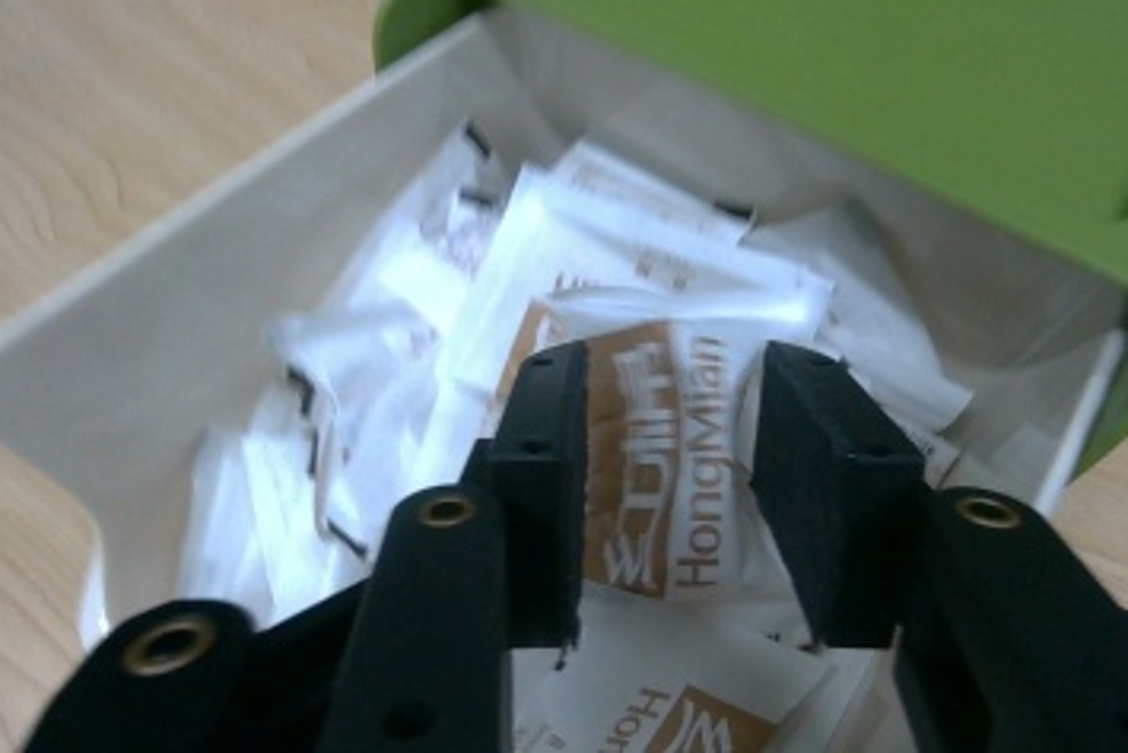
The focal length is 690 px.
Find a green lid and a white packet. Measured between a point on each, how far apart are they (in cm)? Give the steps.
Green lid: at (1059, 106), depth ≈ 11.6 cm
White packet: at (675, 681), depth ≈ 11.1 cm
Gap across the image ≈ 11.6 cm
Depth gap = 11.6 - 11.1 = 0.5 cm
Distance = √(gap across the image² + depth gap²) = √(11.6² + 0.5²) = 11.6 cm
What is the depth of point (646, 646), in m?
0.11
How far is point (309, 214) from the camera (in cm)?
13.7
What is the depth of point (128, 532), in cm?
13.9
